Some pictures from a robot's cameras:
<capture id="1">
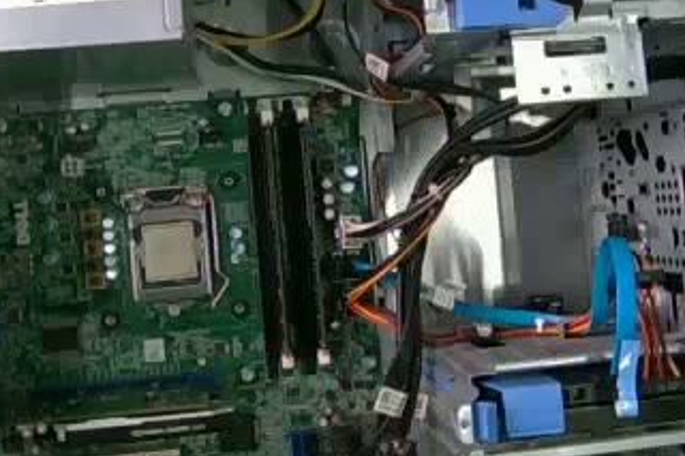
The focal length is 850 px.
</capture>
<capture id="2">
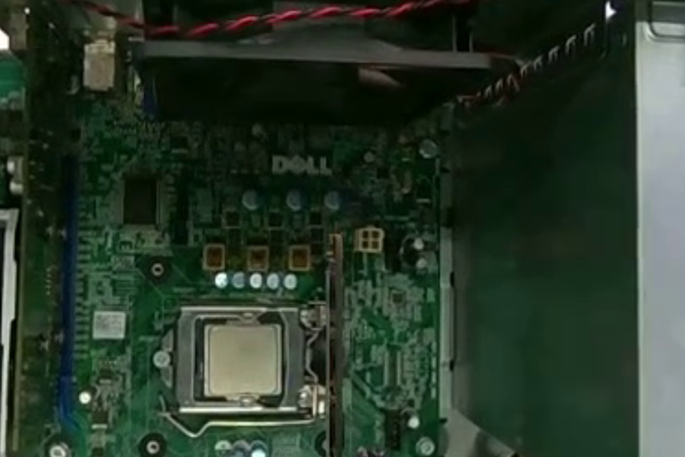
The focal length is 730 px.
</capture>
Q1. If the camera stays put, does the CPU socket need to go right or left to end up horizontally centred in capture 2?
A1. right

